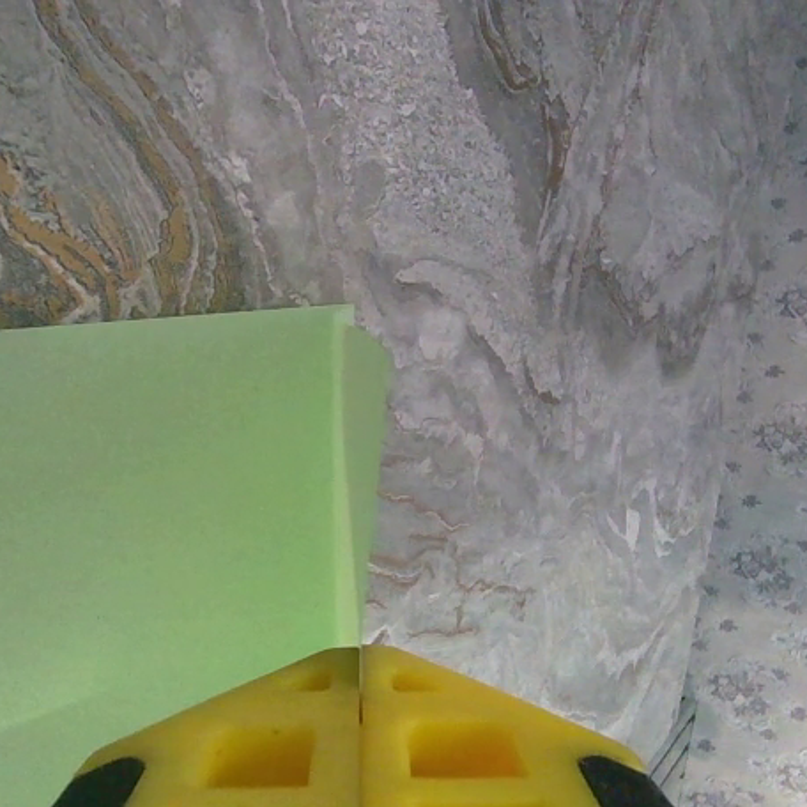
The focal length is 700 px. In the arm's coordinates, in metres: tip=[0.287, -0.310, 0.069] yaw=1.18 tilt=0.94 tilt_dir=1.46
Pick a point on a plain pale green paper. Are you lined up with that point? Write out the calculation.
Plain pale green paper: pixel (138, 499)
Spot straight below the gripper: (144, 592)
Gap right in the image ≈ 0.001 m
Gap up in the image ≈ 0.017 m
Image right, in the arm's axes = (cos(yaw), sin(yaw)) = (cos(1.18), sin(1.18)) = (0.381, 0.925)
Image up, in the arm's axes = (-sin(yaw), cos(yaw)) = (-0.925, 0.381)
Move = gap right × image right + gap up × image up = 0.001 × (0.381, 0.925) + 0.017 × (-0.925, 0.381) = (-0.015, 0.007) m
Goal = tip + move = (0.287, -0.310) + (-0.015, 0.007) = (0.272, -0.303) m
Length of the move = √((-0.015)² + 0.007²) = 0.017 m
Lined up (within 0.02 m)? 0.017 < 0.02, so yes
